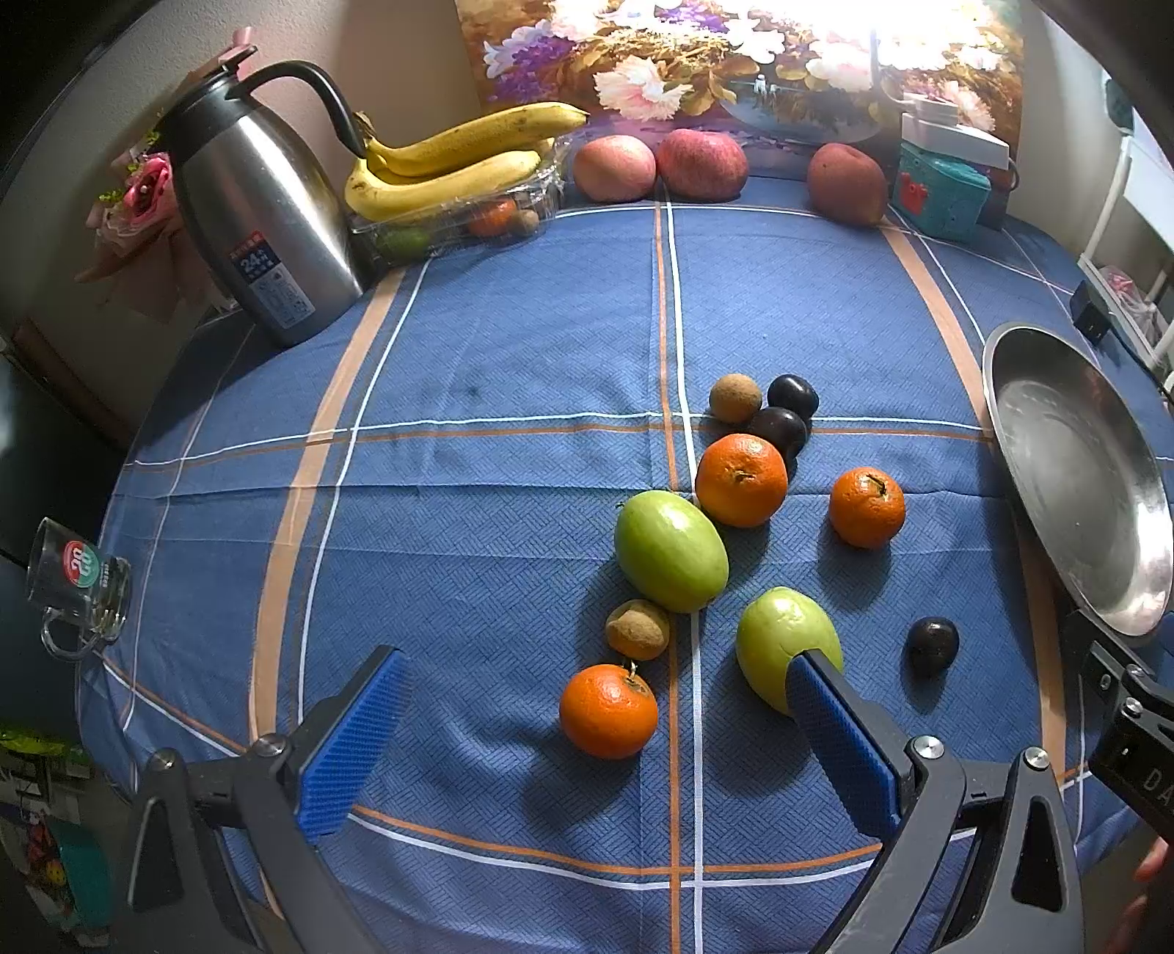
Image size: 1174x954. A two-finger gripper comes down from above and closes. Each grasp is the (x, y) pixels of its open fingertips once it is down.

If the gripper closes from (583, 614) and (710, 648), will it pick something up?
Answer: Yes

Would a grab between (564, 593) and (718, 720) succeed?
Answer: Yes

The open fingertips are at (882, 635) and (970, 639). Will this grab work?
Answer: Yes

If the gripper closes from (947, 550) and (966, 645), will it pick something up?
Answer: No

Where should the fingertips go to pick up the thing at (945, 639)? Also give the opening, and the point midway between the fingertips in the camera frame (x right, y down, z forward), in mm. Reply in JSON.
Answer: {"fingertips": [[919, 597], [936, 699]], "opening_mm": 48, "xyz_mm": [149, 59, 154]}

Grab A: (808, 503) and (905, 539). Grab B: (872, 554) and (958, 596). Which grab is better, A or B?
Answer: A

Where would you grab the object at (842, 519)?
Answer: [[815, 471], [900, 561]]

